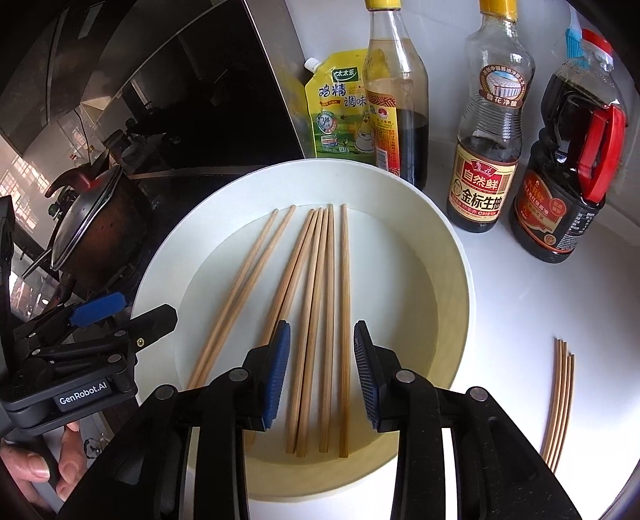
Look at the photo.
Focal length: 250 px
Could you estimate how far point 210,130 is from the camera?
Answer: 0.398 metres
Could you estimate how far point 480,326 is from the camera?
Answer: 0.189 metres
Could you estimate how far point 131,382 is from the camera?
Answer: 0.078 metres
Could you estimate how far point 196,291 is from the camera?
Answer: 0.254 metres
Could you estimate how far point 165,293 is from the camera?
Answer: 0.231 metres
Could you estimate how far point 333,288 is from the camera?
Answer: 0.212 metres
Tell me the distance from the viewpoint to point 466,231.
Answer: 0.244 metres
